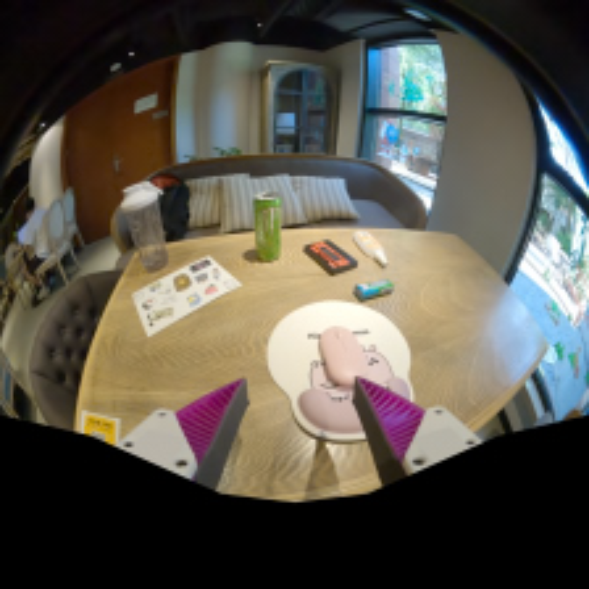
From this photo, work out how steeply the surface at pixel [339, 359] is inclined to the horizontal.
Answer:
1°
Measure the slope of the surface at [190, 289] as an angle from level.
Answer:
1°
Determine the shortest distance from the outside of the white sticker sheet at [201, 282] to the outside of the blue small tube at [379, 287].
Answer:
23.1cm
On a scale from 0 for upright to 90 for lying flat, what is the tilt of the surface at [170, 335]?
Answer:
90°
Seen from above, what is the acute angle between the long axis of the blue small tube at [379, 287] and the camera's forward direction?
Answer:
74°
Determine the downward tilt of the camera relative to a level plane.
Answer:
42°
